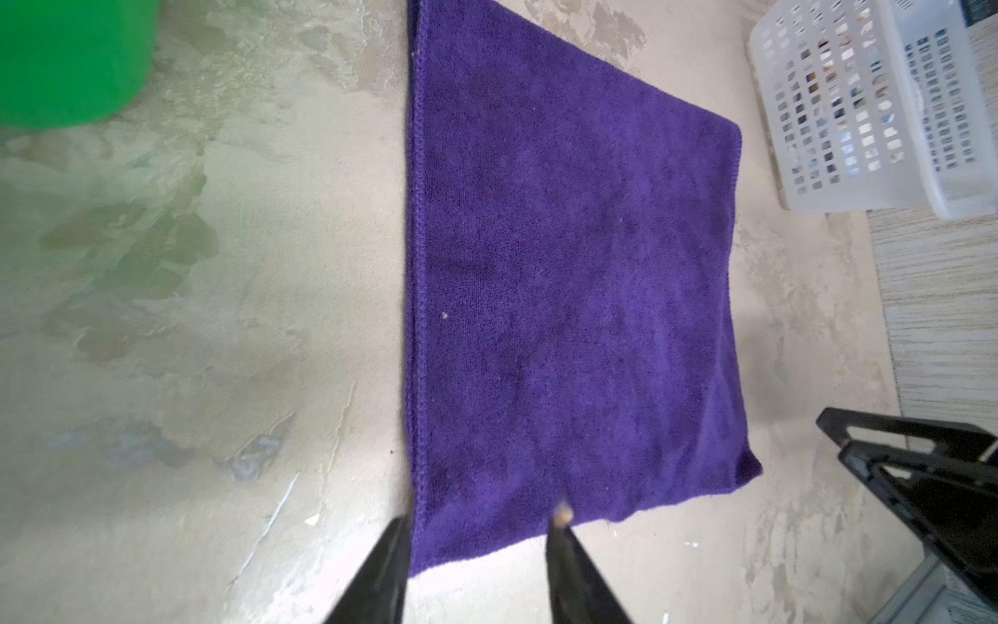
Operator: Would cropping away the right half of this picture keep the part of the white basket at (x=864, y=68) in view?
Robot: no
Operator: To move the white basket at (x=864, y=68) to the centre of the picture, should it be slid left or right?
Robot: left
